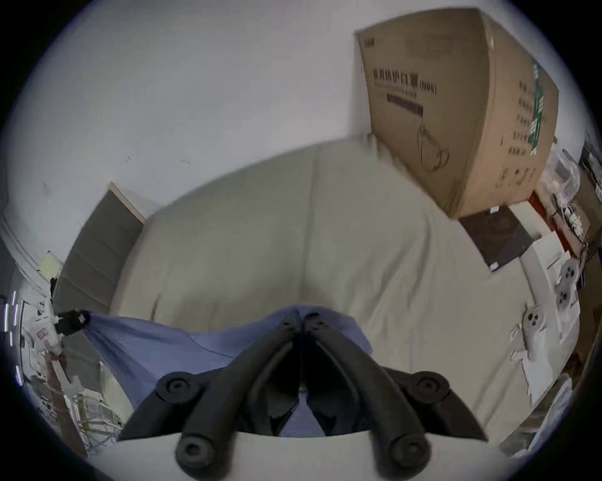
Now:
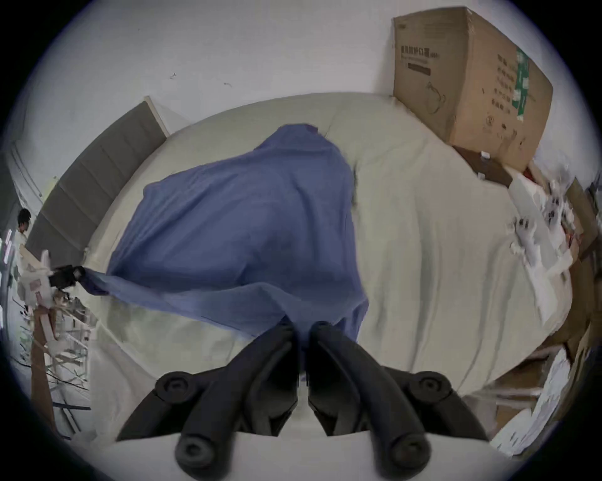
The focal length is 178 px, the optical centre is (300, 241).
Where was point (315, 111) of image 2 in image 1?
[287, 199]
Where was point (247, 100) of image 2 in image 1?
[212, 175]
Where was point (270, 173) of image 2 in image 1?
hidden
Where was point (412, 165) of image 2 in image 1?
[412, 296]
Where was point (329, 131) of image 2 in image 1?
[307, 248]
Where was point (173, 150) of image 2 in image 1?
[151, 256]
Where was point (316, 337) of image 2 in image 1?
on the gripper
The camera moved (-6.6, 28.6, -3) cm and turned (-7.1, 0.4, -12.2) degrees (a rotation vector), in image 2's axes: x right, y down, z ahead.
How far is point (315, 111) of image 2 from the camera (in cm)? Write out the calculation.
In image 1: (287, 199)
Lens distortion: too large to triangulate
Depth by eye ≈ 55.9 cm
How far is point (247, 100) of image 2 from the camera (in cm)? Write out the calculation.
In image 1: (212, 175)
Lens distortion: too large to triangulate
Depth by eye ≈ 80.4 cm
